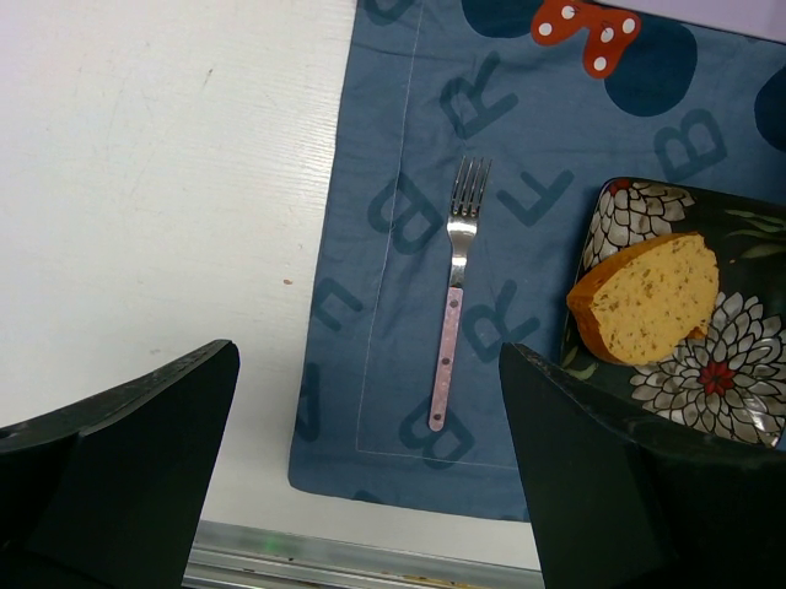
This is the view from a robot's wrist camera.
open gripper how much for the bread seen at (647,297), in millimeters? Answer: 114 millimeters
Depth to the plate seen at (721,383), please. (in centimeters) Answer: 38.7 centimeters
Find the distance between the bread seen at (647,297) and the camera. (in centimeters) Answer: 34.9 centimeters
